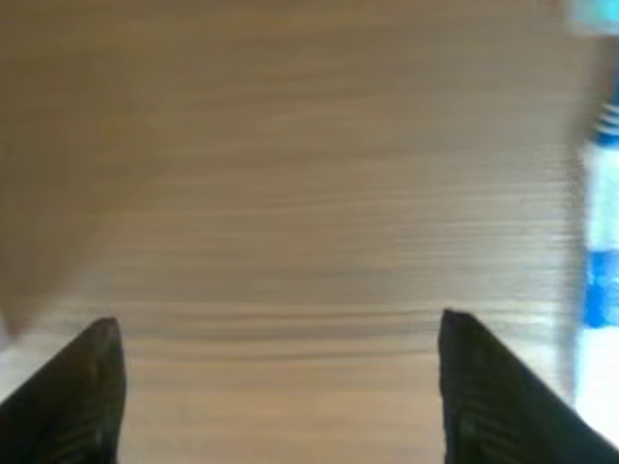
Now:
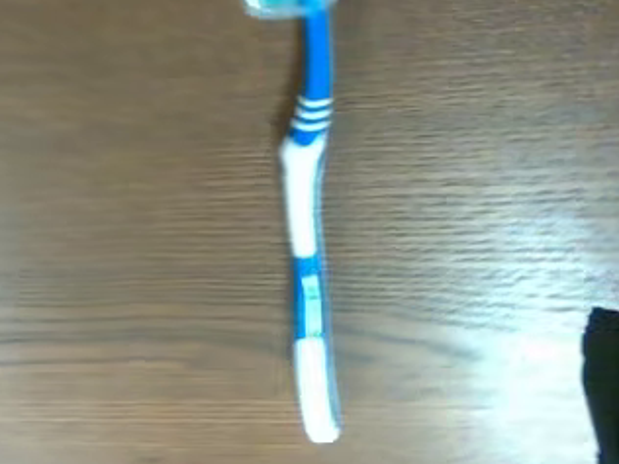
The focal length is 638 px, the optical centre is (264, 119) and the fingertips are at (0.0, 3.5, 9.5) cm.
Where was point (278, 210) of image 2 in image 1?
[573, 210]
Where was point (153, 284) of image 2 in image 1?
[440, 280]
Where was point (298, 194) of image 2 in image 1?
[604, 195]
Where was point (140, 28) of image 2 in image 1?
[459, 46]
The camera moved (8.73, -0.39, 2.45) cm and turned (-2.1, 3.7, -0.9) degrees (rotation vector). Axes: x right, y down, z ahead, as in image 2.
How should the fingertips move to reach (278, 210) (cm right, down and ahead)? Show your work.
In image 1: (573, 210)
Lens distortion: small
With the camera's turn undone = (573, 210) rotated by (2.1, -3.7, 0.9) degrees = (521, 188)
Parallax in x = 521 - 278 = 243 px
Pixels from centre = 521 - 264 = 257 px
Depth = (focal length * move right - pixels from centre * move ahead) / parallax = (638 * 8.73 - 257 * 2.45) / 243 = (5569.74 - 629.65) / 243 = 4940.09 / 243 = 20.3 cm
Right of the camera = (x - centre x) * depth / focal length = (278 - 264) * 20.3 / 638 = 0.4 cm
Down from the camera = (y - centre y) * depth / focal length = (210 - 119) * 20.3 / 638 = 2.9 cm
Offset = (right, down, depth) - fingertips = (0.4, 2.9, 20.3) - (0.0, 3.5, 9.5) = (0.4, -0.6, 10.8) cm
Between the fingers? no
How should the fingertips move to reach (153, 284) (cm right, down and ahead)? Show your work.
In image 1: (440, 280)
Lens distortion: small
With the camera's turn undone = (440, 280) rotated by (2.1, -3.7, 0.9) degrees = (393, 255)
Parallax in x = 393 - 153 = 240 px
Pixels from centre = 393 - 264 = 129 px
Depth = (focal length * move right - pixels from centre * move ahead) / parallax = (638 * 8.73 - 129 * 2.45) / 240 = (5569.74 - 316.05) / 240 = 5253.69 / 240 = 21.9 cm
Right of the camera = (x - centre x) * depth / focal length = (153 - 264) * 21.9 / 638 = -3.8 cm
Down from the camera = (y - centre y) * depth / focal length = (284 - 119) * 21.9 / 638 = 5.7 cm
Offset = (right, down, depth) - fingertips = (-3.8, 5.7, 21.9) - (0.0, 3.5, 9.5) = (-3.8, 2.2, 12.4) cm
Between the fingers? no
